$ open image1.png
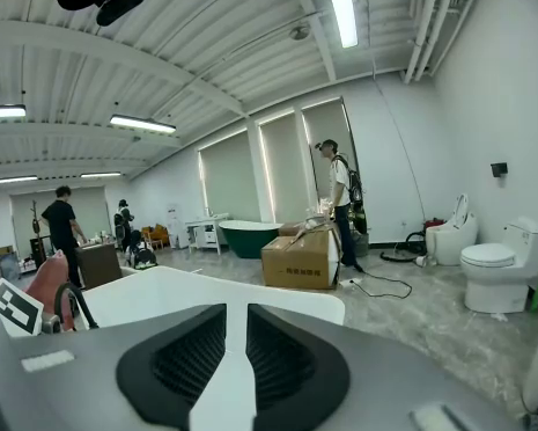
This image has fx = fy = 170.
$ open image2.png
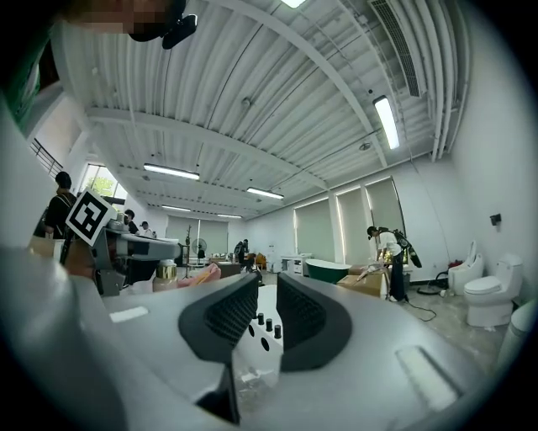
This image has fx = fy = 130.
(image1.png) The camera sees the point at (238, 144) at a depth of 3.5 m.
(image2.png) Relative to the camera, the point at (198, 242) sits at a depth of 5.5 m.
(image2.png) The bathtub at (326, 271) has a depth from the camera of 2.7 m.
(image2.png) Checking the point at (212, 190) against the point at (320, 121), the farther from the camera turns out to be the point at (212, 190).
